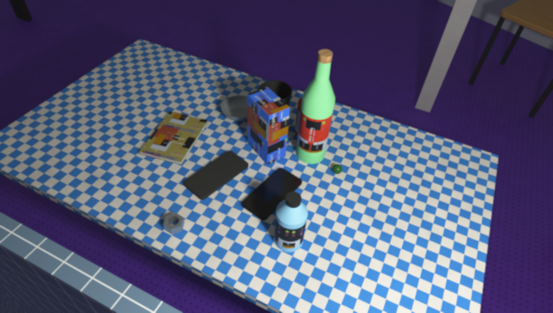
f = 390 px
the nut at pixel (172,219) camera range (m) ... 0.85
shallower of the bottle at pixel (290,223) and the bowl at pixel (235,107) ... bottle
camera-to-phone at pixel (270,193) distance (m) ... 0.92
